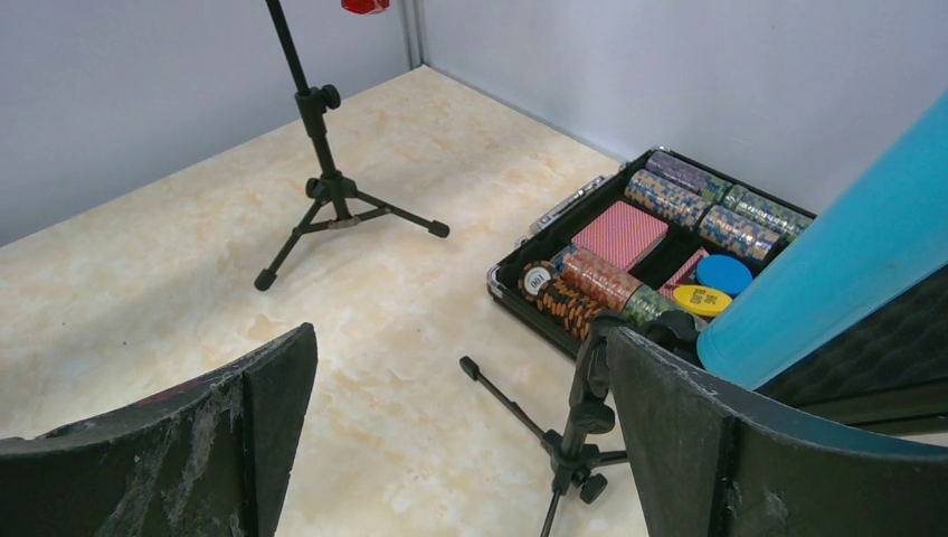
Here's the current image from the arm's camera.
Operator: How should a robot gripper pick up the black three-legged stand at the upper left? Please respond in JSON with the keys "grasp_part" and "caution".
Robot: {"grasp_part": "the upright central pole", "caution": "lift slowly and keep the stand vertical so that it does not tip or catch its legs"}
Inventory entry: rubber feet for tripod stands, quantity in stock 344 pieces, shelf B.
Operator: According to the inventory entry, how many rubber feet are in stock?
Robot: 344 pieces
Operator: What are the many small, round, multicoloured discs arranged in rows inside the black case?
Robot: They are poker chips.
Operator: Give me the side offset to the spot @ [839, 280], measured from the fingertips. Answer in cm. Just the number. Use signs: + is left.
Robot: -11.8
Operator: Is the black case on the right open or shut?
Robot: It is open.
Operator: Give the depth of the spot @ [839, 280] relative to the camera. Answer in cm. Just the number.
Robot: 15.0
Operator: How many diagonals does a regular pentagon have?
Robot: A regular pentagon has five diagonals.
